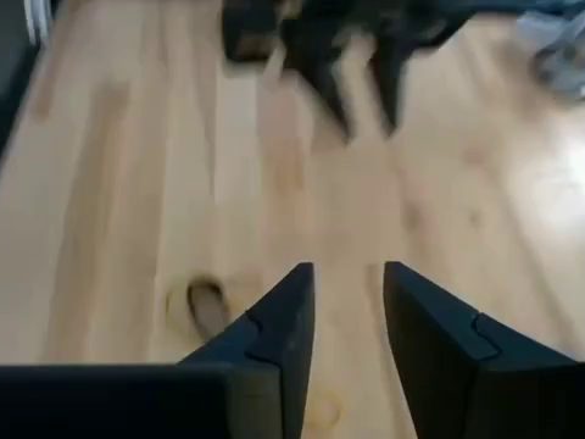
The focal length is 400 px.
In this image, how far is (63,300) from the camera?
32.6 centimetres

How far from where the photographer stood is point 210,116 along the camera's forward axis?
43.6 cm

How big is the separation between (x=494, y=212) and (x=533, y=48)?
0.30 meters

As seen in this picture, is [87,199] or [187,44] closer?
[87,199]

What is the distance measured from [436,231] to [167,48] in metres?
0.38

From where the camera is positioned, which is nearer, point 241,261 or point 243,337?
point 243,337

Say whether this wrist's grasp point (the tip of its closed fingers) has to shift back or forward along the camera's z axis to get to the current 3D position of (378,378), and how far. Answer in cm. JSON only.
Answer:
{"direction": "forward", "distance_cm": 21.2}

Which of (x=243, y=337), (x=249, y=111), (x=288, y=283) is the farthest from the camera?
(x=249, y=111)

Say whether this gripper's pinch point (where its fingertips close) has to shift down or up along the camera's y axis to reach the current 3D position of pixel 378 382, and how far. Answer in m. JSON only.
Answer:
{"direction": "down", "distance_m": 0.114}

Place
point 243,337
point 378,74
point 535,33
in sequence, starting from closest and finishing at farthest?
point 243,337 < point 378,74 < point 535,33

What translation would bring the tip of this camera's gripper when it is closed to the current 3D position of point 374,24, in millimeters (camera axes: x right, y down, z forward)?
(43, -162, 181)

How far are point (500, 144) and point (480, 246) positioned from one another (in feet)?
0.48

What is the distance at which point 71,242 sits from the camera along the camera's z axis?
1.140 feet

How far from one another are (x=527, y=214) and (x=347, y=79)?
25.9 cm

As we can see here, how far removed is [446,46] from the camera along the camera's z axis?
0.54 m

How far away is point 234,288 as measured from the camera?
34.7 cm

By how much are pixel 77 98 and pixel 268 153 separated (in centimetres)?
20.9

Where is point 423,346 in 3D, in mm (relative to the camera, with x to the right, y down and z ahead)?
(25, 24, 75)

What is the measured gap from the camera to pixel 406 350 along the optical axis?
0.09 meters

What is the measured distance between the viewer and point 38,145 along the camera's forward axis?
0.39 m

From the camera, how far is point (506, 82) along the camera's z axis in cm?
51.2

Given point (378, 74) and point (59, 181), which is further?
point (59, 181)

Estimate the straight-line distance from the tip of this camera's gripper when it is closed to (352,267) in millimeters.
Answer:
263

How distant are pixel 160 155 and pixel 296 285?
0.35 meters

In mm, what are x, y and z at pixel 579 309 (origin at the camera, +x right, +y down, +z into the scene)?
(278, 87, 364)

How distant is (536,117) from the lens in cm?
48.2

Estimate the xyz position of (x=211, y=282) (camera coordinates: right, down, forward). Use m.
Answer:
(-0.069, 0.054, 0.346)
